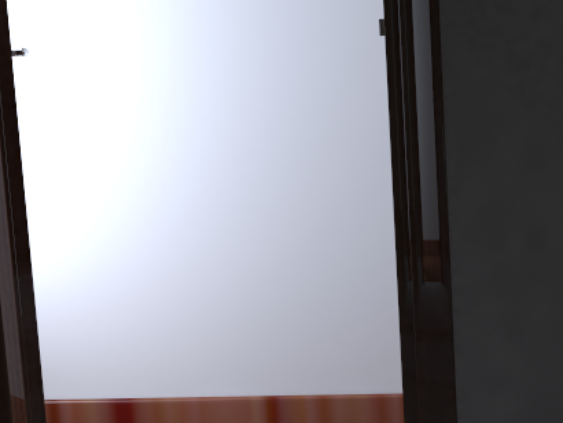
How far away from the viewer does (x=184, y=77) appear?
11.6ft

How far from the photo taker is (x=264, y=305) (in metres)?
3.55

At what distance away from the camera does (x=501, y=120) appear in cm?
182

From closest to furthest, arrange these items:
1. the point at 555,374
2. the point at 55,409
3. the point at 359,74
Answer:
1. the point at 555,374
2. the point at 359,74
3. the point at 55,409

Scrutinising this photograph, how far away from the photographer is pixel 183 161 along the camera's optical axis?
11.7 ft

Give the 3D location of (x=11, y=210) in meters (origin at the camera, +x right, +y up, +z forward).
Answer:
(-0.48, 0.00, 2.17)

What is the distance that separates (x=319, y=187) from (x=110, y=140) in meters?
0.64

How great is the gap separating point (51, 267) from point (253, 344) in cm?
66

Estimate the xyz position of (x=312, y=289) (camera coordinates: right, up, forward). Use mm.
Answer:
(89, -225, 3517)

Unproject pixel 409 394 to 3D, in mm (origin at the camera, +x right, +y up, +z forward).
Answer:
(207, -296, 1952)

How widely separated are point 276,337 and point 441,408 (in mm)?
1704

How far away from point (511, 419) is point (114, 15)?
2.12 metres

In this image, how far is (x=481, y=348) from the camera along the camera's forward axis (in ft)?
6.07

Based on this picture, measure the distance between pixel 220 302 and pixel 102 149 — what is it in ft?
1.88

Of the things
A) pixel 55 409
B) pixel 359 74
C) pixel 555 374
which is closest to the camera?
pixel 555 374

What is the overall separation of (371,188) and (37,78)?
1045 millimetres

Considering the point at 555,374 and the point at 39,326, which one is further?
the point at 39,326

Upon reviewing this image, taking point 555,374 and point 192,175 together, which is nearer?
point 555,374

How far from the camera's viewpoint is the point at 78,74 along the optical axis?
3616mm

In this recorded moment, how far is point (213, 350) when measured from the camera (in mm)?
3592

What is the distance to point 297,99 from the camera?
11.4 ft

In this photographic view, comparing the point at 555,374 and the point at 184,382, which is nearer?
the point at 555,374

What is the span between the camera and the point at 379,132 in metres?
3.45
